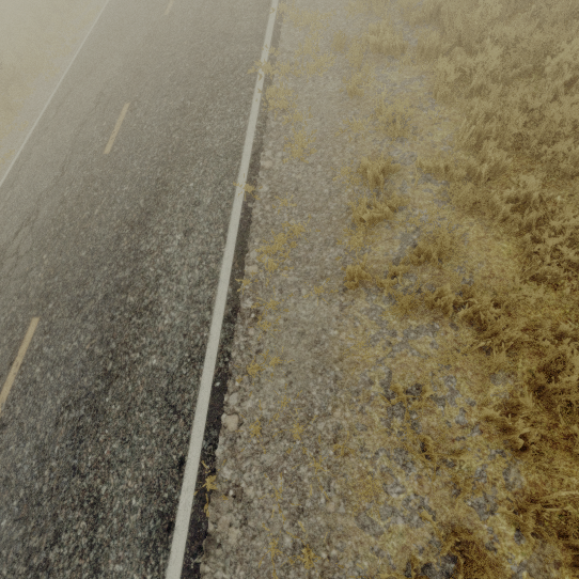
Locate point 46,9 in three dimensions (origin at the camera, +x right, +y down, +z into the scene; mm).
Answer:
(-10480, -12106, 14619)

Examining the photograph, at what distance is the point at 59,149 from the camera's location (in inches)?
346

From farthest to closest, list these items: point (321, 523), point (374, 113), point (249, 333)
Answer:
point (374, 113) > point (249, 333) > point (321, 523)

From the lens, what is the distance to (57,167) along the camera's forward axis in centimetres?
839

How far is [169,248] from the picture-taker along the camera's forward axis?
6.08 m

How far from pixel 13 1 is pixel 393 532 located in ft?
84.1

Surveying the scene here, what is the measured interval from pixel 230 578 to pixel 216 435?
1.50 metres

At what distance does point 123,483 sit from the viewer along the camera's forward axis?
4471 mm

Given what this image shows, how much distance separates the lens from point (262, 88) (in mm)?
7513

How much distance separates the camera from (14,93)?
11.8 metres

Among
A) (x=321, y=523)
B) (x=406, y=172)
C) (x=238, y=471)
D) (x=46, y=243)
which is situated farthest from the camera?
(x=46, y=243)

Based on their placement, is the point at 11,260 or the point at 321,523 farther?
the point at 11,260

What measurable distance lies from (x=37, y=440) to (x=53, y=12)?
18.5 meters

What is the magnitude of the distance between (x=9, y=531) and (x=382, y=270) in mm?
6175

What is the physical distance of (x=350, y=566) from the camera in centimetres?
359

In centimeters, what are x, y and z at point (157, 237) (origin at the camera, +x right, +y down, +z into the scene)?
(-242, -96, 627)

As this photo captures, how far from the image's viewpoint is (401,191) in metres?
5.43

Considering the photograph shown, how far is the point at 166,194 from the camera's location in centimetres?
672

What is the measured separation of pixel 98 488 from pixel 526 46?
30.2ft

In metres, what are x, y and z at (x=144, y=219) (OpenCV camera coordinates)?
(-2.79, -1.35, 6.57)

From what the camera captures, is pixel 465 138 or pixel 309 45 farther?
pixel 309 45

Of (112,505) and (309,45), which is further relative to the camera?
(309,45)

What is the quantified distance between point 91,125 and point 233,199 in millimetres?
5466
